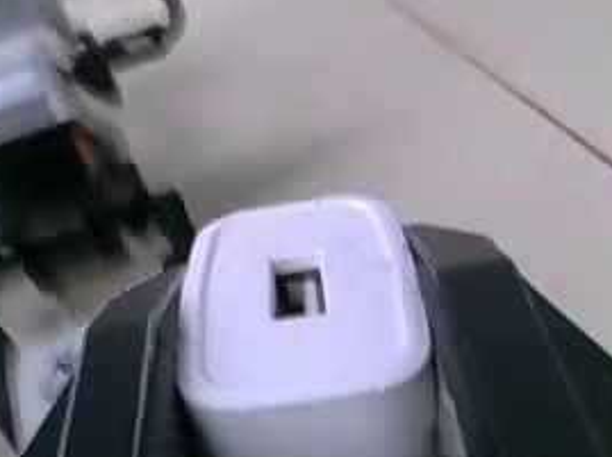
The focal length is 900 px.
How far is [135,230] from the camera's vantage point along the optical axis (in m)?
0.300

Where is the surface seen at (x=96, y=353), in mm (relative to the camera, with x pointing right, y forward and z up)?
(-18, 76, -11)

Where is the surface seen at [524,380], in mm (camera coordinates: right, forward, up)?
(16, 67, -11)

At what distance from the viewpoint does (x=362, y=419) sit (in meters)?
0.073

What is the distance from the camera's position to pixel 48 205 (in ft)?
0.934

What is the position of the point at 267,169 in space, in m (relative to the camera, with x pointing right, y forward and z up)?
(-0.016, 0.374, 0.024)

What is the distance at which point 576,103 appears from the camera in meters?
0.370

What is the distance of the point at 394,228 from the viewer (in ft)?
0.291

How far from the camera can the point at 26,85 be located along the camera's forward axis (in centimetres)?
24.3

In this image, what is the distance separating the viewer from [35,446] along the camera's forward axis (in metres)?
0.066

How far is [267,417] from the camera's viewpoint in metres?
0.072

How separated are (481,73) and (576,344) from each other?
344 mm

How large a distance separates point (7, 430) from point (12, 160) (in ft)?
0.275

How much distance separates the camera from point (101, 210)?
28.6 centimetres

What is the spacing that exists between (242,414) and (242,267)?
0.018 m
